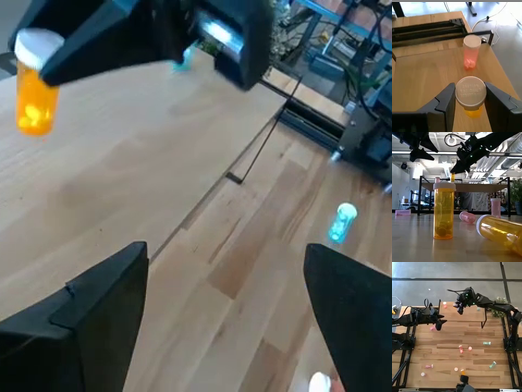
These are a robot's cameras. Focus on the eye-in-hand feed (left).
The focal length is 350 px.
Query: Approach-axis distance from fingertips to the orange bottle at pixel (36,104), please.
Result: about 4.5 in
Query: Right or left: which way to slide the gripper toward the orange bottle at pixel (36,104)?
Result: left
